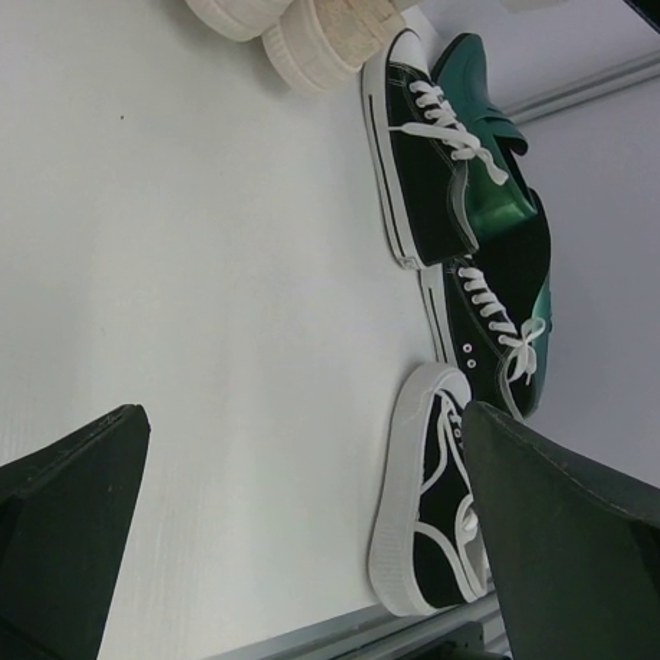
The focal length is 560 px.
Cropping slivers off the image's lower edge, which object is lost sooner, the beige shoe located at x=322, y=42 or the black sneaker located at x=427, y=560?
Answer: The black sneaker.
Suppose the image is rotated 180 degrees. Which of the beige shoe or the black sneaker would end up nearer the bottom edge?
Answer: The beige shoe.
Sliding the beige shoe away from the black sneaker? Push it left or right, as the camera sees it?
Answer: Left.
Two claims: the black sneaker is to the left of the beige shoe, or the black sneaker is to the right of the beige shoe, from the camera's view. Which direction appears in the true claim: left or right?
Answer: Right.
